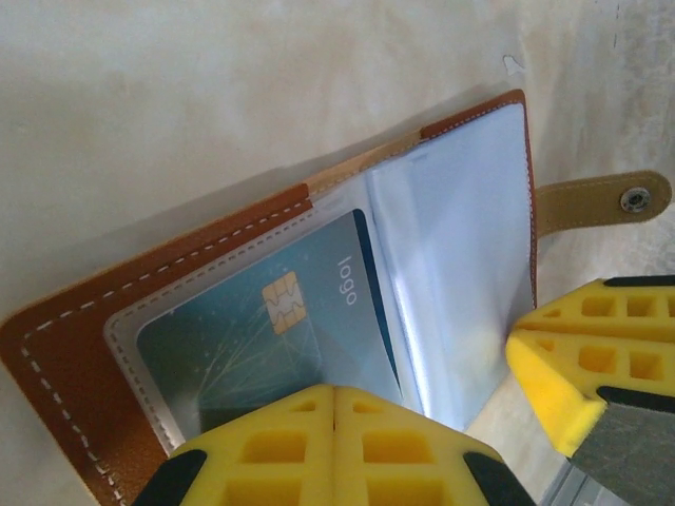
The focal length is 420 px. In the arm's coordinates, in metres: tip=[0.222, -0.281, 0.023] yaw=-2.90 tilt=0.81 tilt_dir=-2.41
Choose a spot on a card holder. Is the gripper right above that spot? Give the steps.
Card holder: at (58, 352)
Going straight down, the gripper lands at: (305, 393)
Gap right in the image ≈ -0.051 m
Gap up in the image ≈ 0.024 m
Image right, in the arm's axes = (cos(yaw), sin(yaw)) = (cos(-2.90), sin(-2.90)) = (-0.971, -0.239)
Image up, in the arm's axes = (-sin(yaw), cos(yaw)) = (0.239, -0.971)
Move = gap right × image right + gap up × image up = -0.051 × (-0.971, -0.239) + 0.024 × (0.239, -0.971) = (0.055, -0.011) m
Goal = tip + move = (0.222, -0.281) + (0.055, -0.011) = (0.277, -0.292) m
Distance to move = √(0.055² + (-0.011)²) = 0.056 m
Lined up (within 0.02 m)? 0.056 ≥ 0.02, so no
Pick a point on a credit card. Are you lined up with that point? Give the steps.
Credit card: at (254, 348)
Going straight down, the gripper lands at: (305, 393)
Gap right in the image ≈ -0.019 m
Gap up in the image ≈ 0.018 m
Image right, in the arm's axes = (cos(yaw), sin(yaw)) = (cos(-2.90), sin(-2.90)) = (-0.971, -0.239)
Image up, in the arm's axes = (-sin(yaw), cos(yaw)) = (0.239, -0.971)
Move = gap right × image right + gap up × image up = -0.019 × (-0.971, -0.239) + 0.018 × (0.239, -0.971) = (0.023, -0.013) m
Goal = tip + move = (0.222, -0.281) + (0.023, -0.013) = (0.245, -0.294) m
Distance to move = √(0.023² + (-0.013)²) = 0.026 m
Lined up (within 0.02 m)? 0.026 ≥ 0.02, so no
